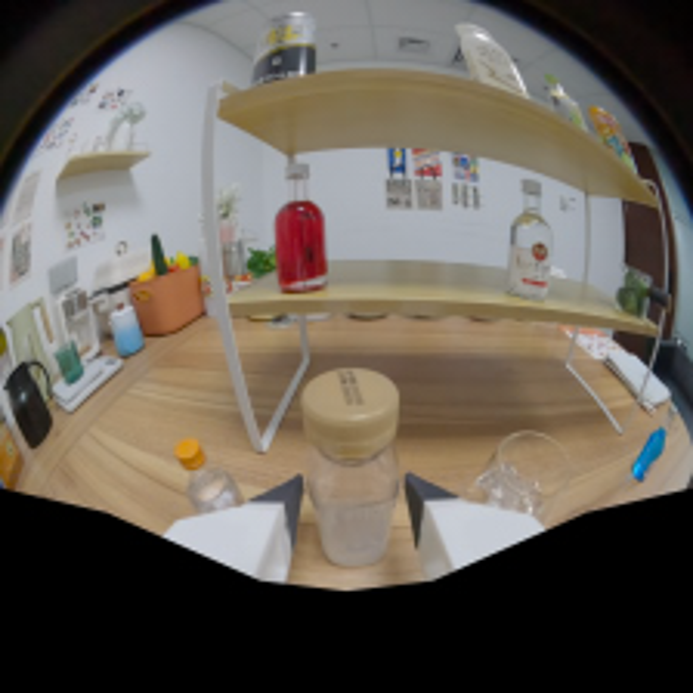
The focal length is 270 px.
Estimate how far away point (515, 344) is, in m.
0.461
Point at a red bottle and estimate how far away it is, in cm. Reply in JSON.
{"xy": [298, 224], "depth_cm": 17.2}
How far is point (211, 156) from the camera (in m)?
0.135
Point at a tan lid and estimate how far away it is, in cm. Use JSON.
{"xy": [348, 413], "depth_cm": 8.9}
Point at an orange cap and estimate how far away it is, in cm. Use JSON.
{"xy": [190, 450], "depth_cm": 13.3}
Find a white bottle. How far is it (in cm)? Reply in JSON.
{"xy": [530, 258], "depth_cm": 15.9}
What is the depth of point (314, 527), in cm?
18.0
